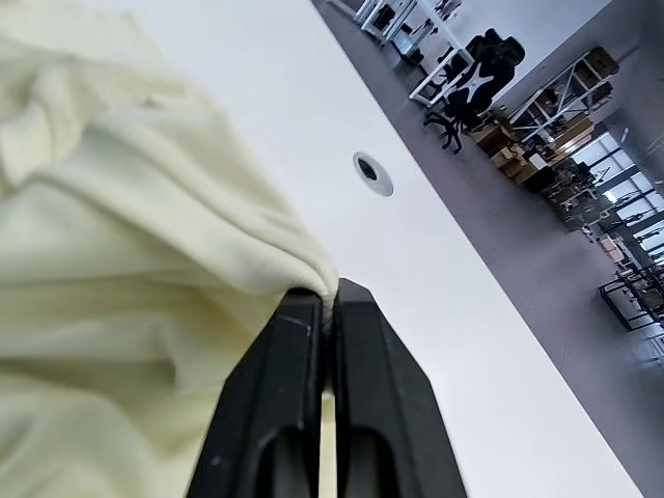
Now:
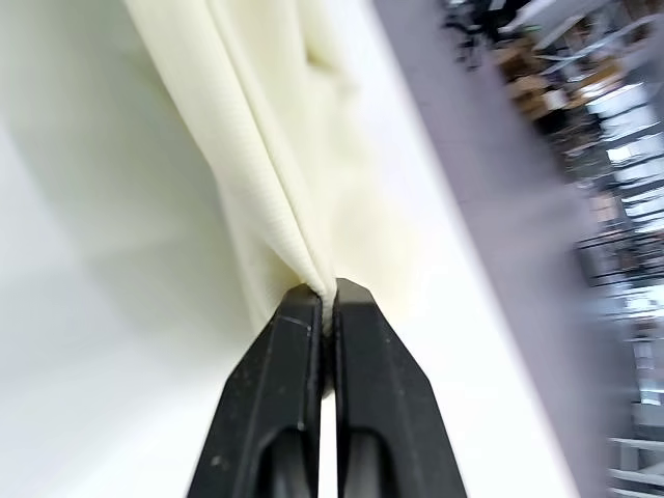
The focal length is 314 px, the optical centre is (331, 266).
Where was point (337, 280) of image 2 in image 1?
on the gripper
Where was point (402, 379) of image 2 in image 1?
on the gripper
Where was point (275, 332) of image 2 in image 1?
on the gripper
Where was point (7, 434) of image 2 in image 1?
out of view
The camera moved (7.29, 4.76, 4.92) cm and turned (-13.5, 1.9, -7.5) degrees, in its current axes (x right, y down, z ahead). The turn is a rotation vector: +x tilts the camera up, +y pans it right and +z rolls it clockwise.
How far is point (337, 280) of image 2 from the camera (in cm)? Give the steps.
Match in image 1: it moves with the camera, so can't triangulate
Depth ≈ 7.8 cm
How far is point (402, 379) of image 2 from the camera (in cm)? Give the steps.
Match in image 1: it moves with the camera, so can't triangulate
Depth ≈ 6.1 cm
